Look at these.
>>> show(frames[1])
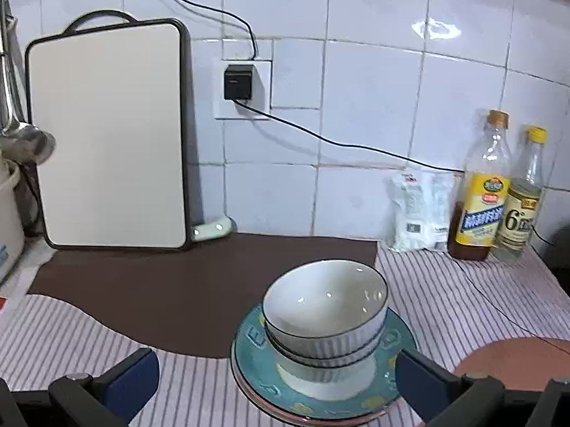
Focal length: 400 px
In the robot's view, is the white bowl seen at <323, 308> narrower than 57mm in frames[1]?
No

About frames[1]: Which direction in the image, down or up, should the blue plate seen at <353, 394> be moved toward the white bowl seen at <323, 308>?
Up

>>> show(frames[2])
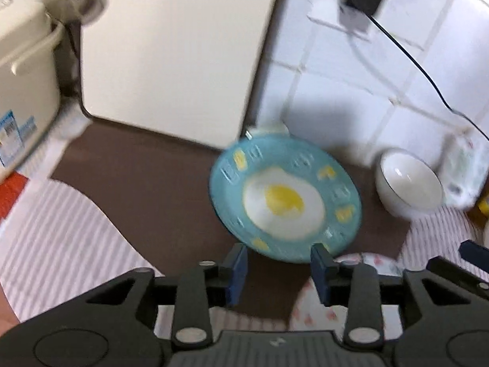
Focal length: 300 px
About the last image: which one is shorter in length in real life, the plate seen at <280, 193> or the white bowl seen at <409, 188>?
The white bowl

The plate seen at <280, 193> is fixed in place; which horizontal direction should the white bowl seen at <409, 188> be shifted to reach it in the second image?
Left

